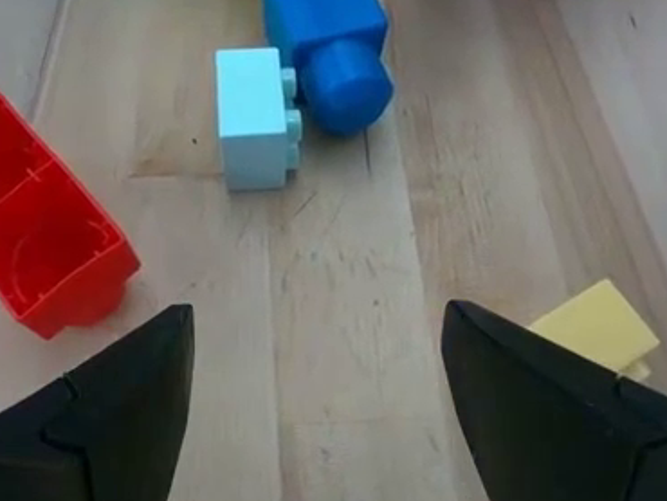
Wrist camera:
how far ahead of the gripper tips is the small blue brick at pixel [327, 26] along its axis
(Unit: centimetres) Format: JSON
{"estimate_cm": 9.4}
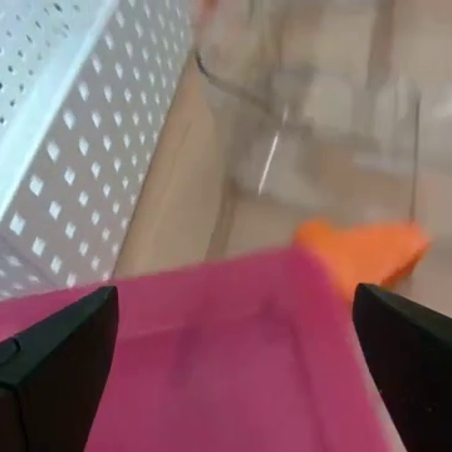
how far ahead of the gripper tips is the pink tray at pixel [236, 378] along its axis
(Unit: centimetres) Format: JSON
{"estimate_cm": 9.6}
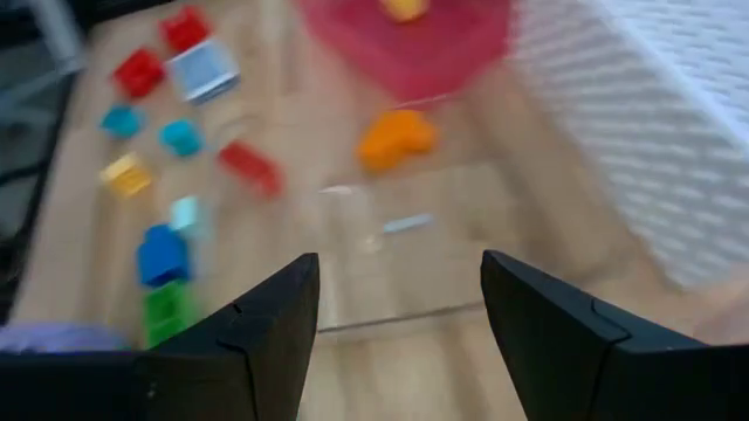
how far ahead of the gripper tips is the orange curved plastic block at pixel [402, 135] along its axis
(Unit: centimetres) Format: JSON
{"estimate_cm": 26.7}
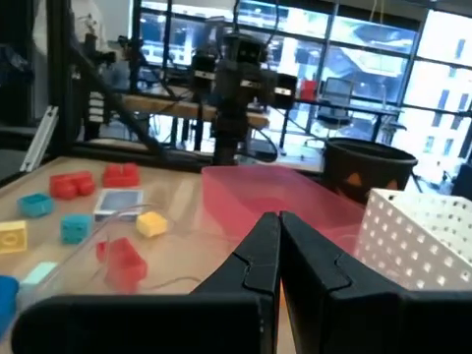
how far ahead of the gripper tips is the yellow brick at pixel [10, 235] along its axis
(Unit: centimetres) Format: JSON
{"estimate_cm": 22.3}
